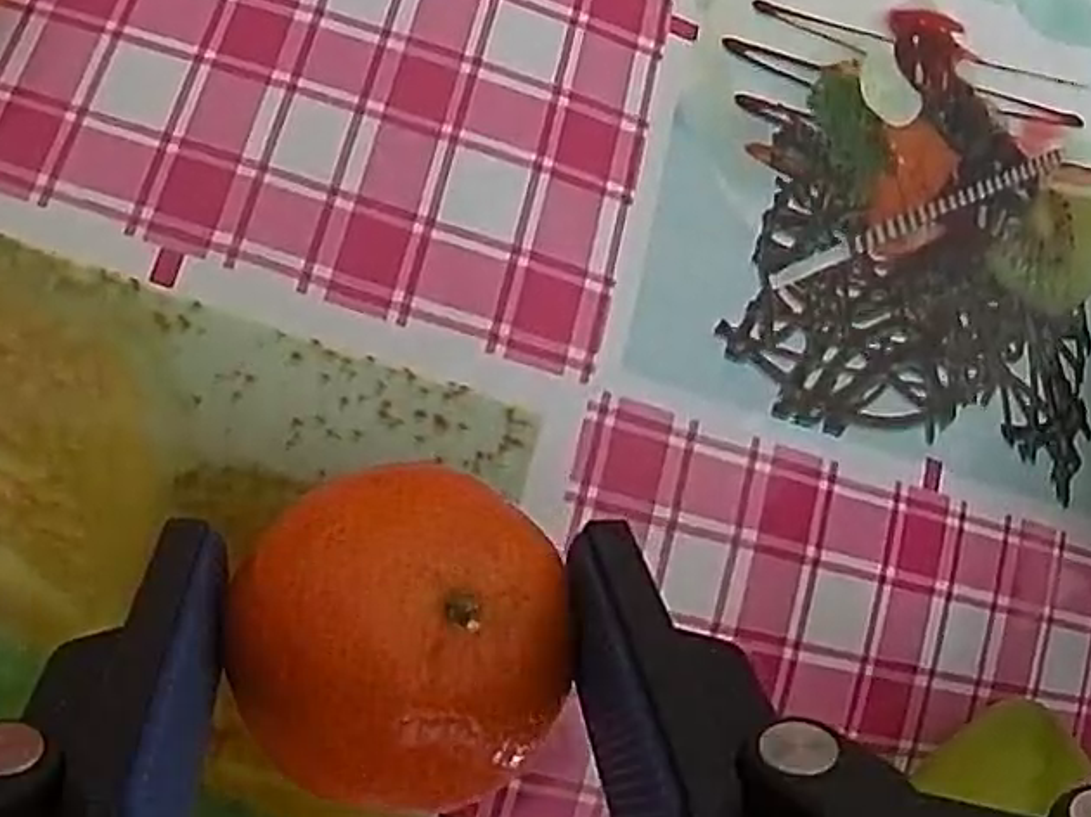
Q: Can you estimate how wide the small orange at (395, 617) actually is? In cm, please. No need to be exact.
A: 4 centimetres
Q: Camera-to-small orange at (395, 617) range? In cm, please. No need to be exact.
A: 10 centimetres
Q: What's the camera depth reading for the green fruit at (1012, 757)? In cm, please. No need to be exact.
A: 12 centimetres
